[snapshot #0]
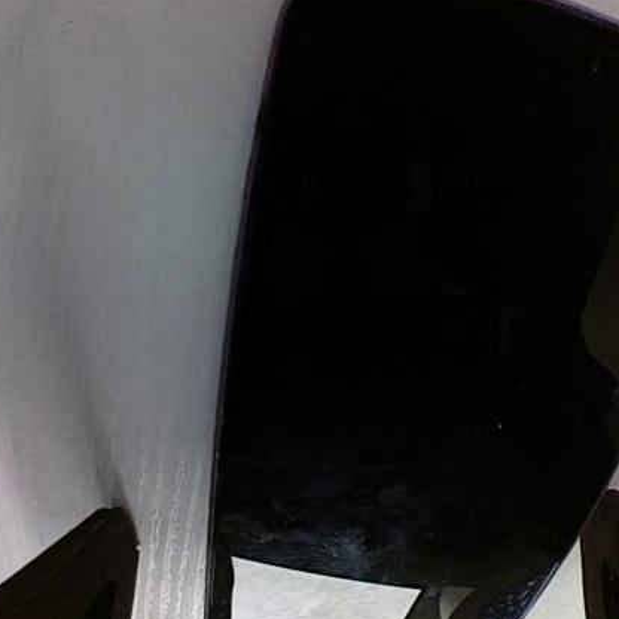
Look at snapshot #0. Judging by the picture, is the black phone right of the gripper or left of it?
right
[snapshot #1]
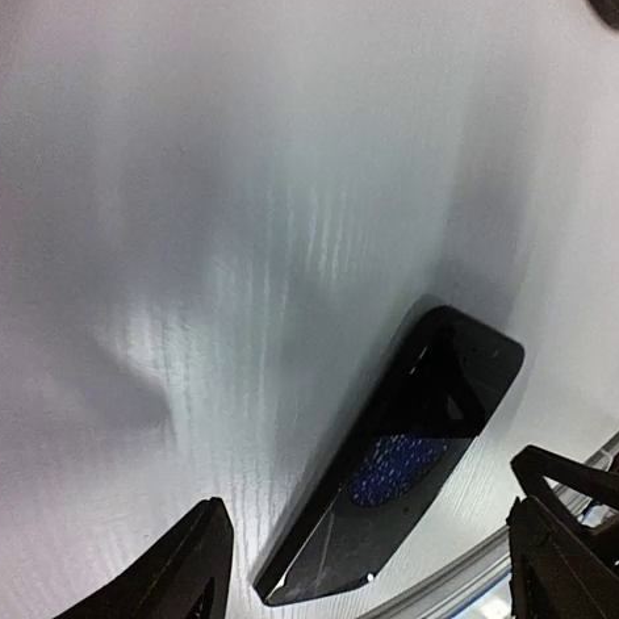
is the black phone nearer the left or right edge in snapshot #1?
right
